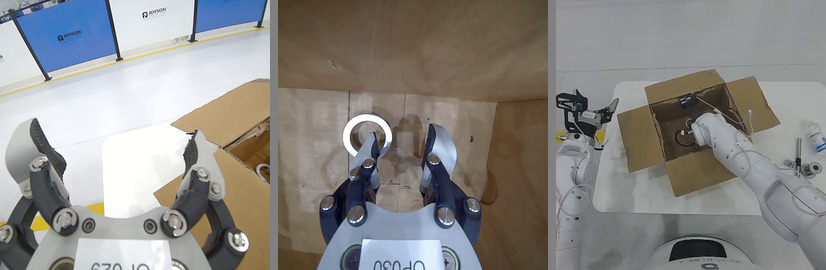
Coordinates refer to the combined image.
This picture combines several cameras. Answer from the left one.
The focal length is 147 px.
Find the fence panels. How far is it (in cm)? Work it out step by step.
Location: (66, 39)
Edges: (30, 45), (110, 21)
Size in pixels = sqrt((110 - 30)^2 + (45 - 21)^2) = 84 px
Real size ≈ 139.7 cm
Distance from the camera = focal length * real size / size in pixels = 147 * 139.7 / 84 = 244.5 cm
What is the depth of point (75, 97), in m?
2.06
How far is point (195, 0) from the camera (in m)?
2.30
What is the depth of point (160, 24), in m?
2.46
